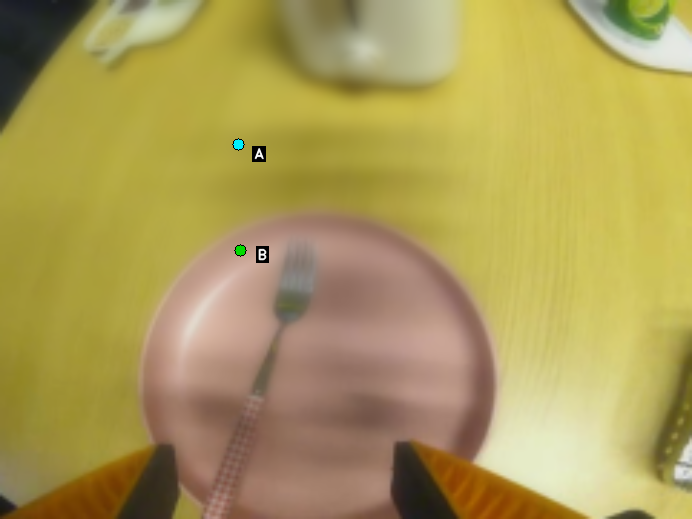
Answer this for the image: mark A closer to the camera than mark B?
no
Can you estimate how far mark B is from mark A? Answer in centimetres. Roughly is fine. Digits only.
11
